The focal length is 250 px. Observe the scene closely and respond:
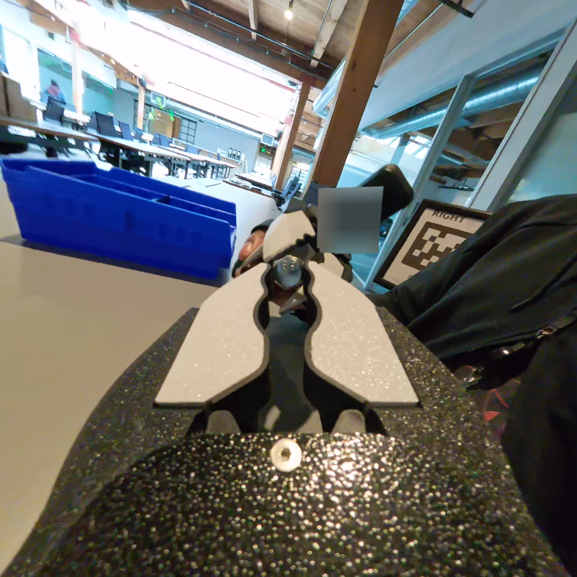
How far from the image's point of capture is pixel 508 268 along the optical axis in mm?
287

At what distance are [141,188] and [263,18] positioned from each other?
230.90 inches

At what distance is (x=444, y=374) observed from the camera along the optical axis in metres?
0.072

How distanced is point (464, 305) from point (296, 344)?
0.213m

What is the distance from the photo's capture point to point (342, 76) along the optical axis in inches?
57.42

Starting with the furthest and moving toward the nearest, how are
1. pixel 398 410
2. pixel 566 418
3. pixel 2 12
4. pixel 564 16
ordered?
1. pixel 2 12
2. pixel 564 16
3. pixel 566 418
4. pixel 398 410

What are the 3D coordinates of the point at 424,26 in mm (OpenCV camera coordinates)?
(1803, -3492, 3262)

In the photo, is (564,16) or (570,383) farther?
(564,16)

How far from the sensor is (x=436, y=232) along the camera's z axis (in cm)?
74.9

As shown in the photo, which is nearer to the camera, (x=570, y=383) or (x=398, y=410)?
(x=398, y=410)

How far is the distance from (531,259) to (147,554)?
1.259ft

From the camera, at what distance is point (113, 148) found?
3460mm

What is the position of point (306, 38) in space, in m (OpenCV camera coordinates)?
(0.319, -4.570, 4.491)

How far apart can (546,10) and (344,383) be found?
10.415 feet

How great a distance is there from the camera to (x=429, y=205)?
2.559 feet

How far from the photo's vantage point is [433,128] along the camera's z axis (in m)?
3.757

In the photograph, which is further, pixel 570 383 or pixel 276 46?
pixel 276 46

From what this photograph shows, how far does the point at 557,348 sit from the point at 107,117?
5.327 m

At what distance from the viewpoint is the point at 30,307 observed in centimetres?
24.2

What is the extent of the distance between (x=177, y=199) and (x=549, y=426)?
0.621m

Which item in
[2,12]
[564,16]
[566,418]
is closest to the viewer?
[566,418]

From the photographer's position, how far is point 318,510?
43mm

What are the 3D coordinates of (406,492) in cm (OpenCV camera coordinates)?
(2.2, 3.7, 4.5)
